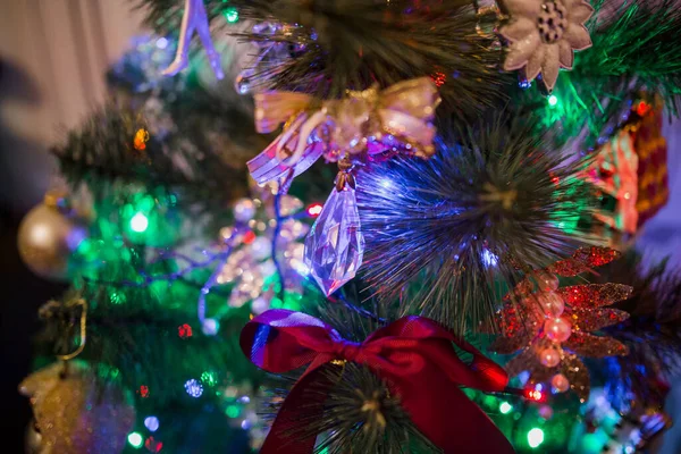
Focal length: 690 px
nearer the camera, the point at 69,370 or the flower ornament petal at 551,66 ... The flower ornament petal at 551,66.
closest between the icicle ornament at 336,236 and the golden ornament ball at 50,238 ... The icicle ornament.
spatial distance the flower ornament petal at 551,66 to the icicle ornament at 336,236 ... 5.3 inches.
